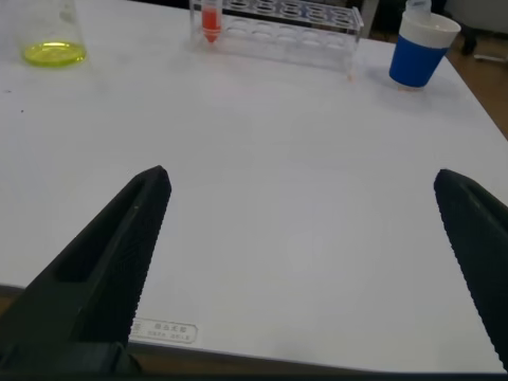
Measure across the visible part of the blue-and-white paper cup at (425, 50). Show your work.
Physical size ~ 6.6 cm
Opposite edges: (397, 44), (444, 55)
Size in pixels = sqrt((444 - 397)**2 + (55 - 44)**2) = 48 px
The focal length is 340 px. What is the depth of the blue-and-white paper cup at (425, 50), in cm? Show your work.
Depth = focal length * physical size / size in pixels = 340 * 6.6 / 48 = 46.8 cm
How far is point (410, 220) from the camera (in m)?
0.313
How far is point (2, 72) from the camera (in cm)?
40.1
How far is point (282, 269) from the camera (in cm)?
25.8
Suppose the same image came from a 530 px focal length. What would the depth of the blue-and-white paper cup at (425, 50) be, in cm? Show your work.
Depth = focal length * physical size / size in pixels = 530 * 6.6 / 48 = 72.9 cm
